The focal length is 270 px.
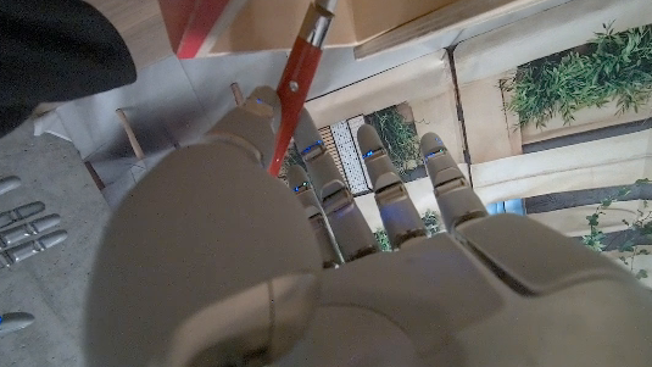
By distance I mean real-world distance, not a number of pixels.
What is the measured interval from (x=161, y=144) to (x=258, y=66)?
1.065 feet

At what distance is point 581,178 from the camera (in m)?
0.44

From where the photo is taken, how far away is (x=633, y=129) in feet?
1.26

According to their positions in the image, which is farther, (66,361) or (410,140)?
(66,361)

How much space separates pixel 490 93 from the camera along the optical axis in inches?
16.49

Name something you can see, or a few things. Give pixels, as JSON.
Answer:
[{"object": "red-handled metal fork", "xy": [306, 64]}]

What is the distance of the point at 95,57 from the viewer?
0.17 m

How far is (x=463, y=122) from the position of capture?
44.8 centimetres

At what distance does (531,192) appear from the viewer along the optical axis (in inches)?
18.37

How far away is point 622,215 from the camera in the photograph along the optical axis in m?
0.44

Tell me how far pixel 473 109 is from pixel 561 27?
0.14m

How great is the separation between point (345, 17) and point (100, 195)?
86.7 centimetres

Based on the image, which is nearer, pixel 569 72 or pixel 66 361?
pixel 569 72

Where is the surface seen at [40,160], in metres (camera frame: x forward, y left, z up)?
(0.669, 0.693, 0.052)

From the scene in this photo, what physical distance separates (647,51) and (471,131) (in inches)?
8.47

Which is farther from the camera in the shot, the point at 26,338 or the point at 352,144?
the point at 26,338

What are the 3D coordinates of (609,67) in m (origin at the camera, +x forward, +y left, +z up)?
(0.363, -0.386, 0.145)

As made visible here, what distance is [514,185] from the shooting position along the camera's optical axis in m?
0.47
